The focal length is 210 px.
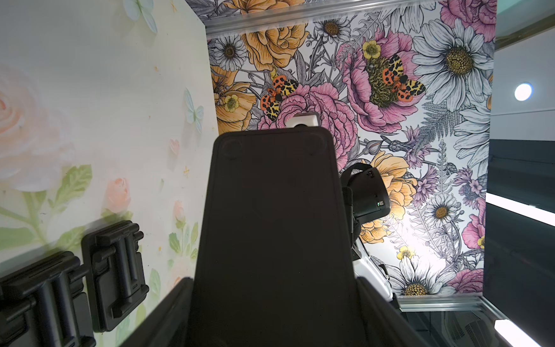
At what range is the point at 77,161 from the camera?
25.4 cm

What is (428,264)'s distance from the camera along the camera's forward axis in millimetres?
852

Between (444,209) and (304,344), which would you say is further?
(444,209)

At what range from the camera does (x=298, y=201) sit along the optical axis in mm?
115

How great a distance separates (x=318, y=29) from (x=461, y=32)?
474 millimetres

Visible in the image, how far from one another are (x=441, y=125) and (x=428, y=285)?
589 millimetres

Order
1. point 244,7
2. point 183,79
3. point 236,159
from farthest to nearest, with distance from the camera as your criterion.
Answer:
point 244,7 > point 183,79 > point 236,159

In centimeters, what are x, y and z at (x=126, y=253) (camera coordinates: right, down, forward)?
(-20.4, 10.1, 28.9)

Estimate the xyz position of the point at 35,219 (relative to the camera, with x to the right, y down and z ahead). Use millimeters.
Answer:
(-238, 43, 209)

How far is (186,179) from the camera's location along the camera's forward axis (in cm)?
50.6

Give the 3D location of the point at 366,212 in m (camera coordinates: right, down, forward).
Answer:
(0.130, 0.052, 0.314)

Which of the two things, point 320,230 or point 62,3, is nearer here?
point 320,230

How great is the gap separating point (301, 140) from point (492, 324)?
1079 mm

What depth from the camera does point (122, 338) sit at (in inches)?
11.81

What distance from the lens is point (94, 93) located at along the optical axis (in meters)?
0.28

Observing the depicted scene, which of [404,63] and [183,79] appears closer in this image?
[183,79]

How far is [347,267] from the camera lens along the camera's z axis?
0.10 meters

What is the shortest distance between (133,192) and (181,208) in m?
0.14

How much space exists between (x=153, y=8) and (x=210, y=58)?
34.1cm

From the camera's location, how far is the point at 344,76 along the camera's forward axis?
74.6 centimetres

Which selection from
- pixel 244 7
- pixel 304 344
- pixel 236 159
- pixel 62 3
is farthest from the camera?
pixel 244 7

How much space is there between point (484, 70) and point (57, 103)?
3.604ft

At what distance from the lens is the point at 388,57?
729mm
